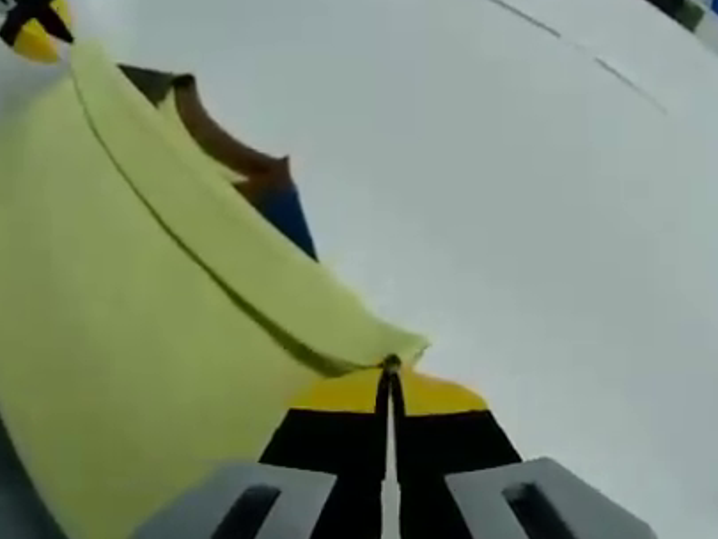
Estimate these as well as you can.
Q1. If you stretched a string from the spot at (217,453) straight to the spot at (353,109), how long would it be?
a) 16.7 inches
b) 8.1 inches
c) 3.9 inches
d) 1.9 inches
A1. b) 8.1 inches

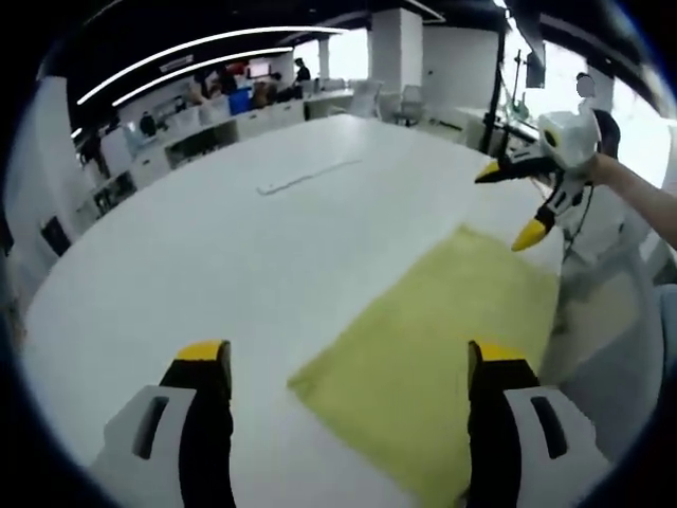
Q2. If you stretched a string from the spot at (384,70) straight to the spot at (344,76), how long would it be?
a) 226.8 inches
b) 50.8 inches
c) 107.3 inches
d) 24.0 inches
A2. b) 50.8 inches

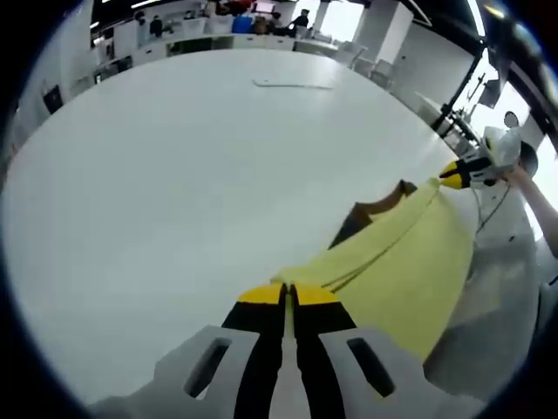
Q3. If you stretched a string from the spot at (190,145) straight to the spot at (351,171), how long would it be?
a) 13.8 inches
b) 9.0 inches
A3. b) 9.0 inches

